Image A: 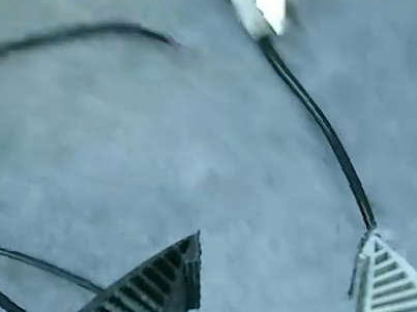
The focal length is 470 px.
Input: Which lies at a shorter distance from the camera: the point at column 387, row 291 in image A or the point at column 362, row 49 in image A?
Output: point at column 387, row 291 in image A
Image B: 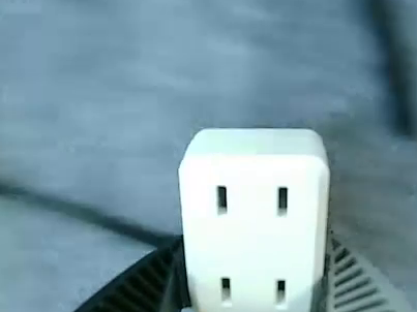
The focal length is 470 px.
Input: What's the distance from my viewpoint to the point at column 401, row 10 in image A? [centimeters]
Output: 19
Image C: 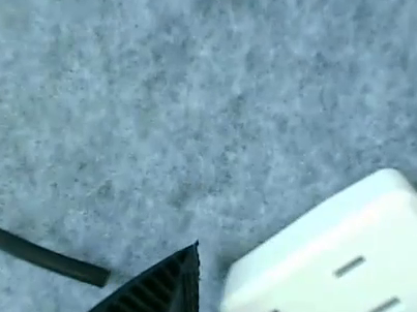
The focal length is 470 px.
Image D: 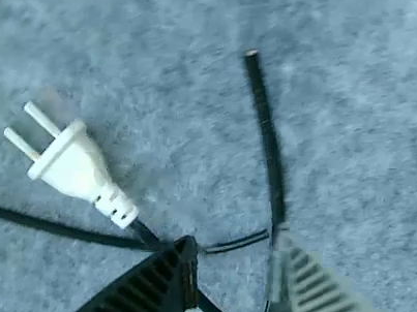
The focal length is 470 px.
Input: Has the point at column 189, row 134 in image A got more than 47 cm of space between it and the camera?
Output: no
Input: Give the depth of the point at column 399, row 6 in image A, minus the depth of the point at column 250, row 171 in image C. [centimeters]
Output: 8
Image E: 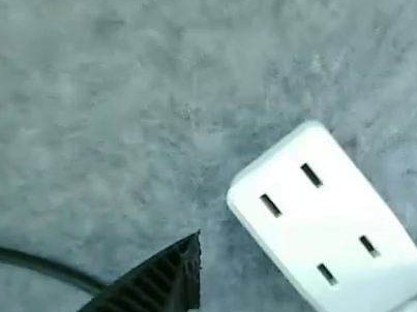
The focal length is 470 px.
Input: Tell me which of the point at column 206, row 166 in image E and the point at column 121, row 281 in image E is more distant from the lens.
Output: point at column 206, row 166 in image E
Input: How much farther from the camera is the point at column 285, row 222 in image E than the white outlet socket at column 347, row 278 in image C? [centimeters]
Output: 2
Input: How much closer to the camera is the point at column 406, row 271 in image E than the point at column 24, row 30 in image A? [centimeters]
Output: 13
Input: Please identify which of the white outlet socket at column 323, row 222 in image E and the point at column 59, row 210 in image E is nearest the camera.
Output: white outlet socket at column 323, row 222 in image E
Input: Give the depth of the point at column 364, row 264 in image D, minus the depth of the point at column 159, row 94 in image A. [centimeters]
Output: -4
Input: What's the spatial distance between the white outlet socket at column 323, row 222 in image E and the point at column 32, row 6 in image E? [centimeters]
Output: 10
